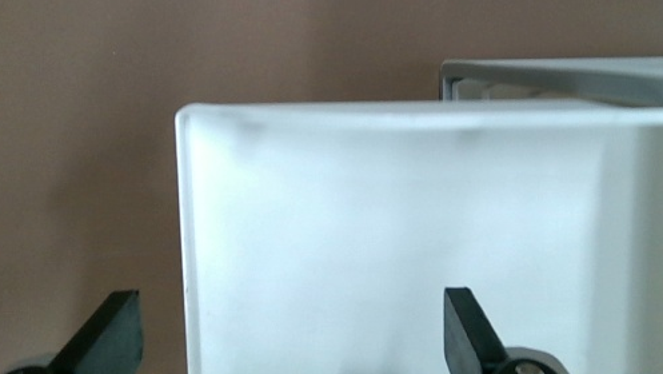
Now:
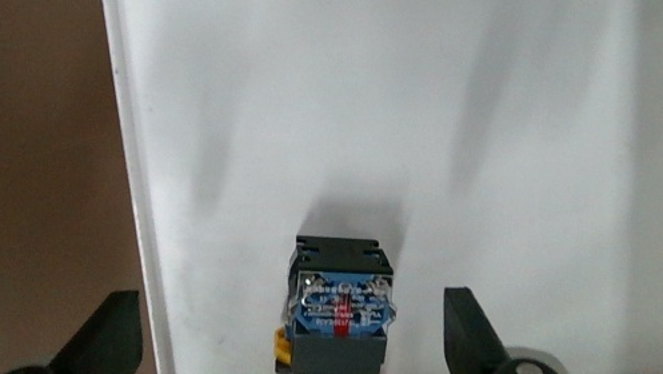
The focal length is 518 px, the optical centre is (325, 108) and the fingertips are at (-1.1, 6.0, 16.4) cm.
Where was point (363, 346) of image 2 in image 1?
out of view
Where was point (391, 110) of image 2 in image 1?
[396, 320]
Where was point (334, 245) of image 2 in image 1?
out of view
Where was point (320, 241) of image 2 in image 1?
out of view
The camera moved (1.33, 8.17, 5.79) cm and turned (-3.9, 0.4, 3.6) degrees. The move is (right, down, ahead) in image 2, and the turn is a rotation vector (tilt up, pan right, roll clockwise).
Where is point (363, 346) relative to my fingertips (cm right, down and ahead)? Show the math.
In image 1: out of view, so can't triangulate
Depth by eye ~ 16.9 cm
Right of the camera = (x - centre x) * depth / focal length = (363 - 325) * 16.9 / 518 = 1.2 cm
Down from the camera = (y - centre y) * depth / focal length = (346 - 108) * 16.9 / 518 = 7.8 cm
From the fingertips = (right, down, depth) - fingertips = (1.2, 7.8, 16.9) - (-1.1, 6.0, 16.4) = (2.3, 1.8, 0.5) cm
Would the fingertips close on that exact spot? no
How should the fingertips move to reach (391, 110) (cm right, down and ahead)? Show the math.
In image 1: (396, 320)
Lens distortion: small
With the camera's turn undone = (396, 320) rotated by (3.9, -0.4, -3.6) degrees = (402, 275)
Parallax in y = 275 - 110 = 165 px
Pixels from centre = 275 - 108 = 167 px
Depth = (focal length * move down - pixels from centre * move ahead) / parallax = (518 * 8.17 - 167 * 5.79) / 165 = (4232.06 - 966.93) / 165 = 3265.13 / 165 = 19.8 cm
Right of the camera = (x - centre x) * depth / focal length = (391 - 325) * 19.8 / 518 = 2.5 cm
Down from the camera = (y - centre y) * depth / focal length = (110 - 108) * 19.8 / 518 = 0.1 cm
From the fingertips = (right, down, depth) - fingertips = (2.5, 0.1, 19.8) - (-1.1, 6.0, 16.4) = (3.6, -5.9, 3.4) cm
Would the fingertips close on that exact spot? no
